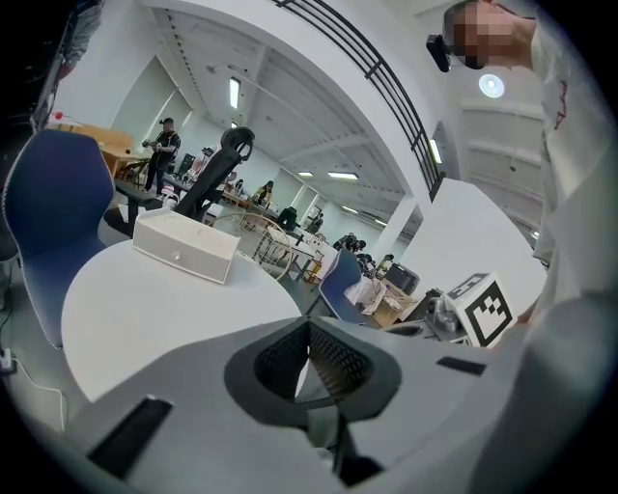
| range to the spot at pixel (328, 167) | 4.06 metres. |
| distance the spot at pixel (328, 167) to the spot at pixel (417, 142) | 2.51 metres. |
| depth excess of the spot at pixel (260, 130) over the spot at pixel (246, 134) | 3.20 metres. |
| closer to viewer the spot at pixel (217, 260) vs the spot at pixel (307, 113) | The spot at pixel (217, 260). |
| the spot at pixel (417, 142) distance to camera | 2.08 metres. |
